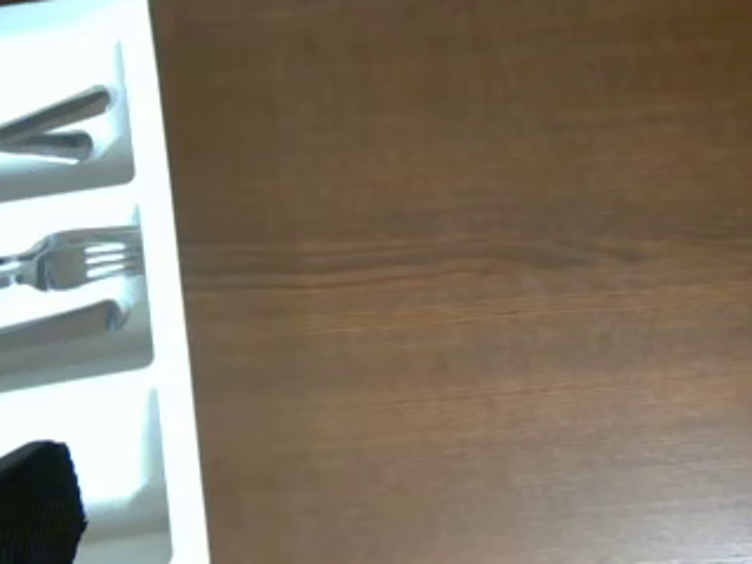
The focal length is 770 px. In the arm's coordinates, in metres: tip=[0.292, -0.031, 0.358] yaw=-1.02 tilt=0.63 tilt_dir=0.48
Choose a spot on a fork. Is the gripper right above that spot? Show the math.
Fork: pixel (62, 264)
Where the gripper would land: (402, 384)
Gap right in the image ≈ -0.203 m
Gap up in the image ≈ 0.067 m
Image right, in the arm's axes = (cos(yaw), sin(yaw)) = (cos(-1.02), sin(-1.02)) = (0.523, -0.852)
Image up, in the arm's axes = (-sin(yaw), cos(yaw)) = (0.852, 0.523)
Move = gap right × image right + gap up × image up = -0.203 × (0.523, -0.852) + 0.067 × (0.852, 0.523) = (-0.049, 0.208) m
New position = tip + move = (0.292, -0.031) + (-0.049, 0.208) = (0.243, 0.177) m
Length of the move = √((-0.049)² + 0.208²) = 0.214 m
Lined up (within 0.02 m)? 0.214 ≥ 0.02, so no
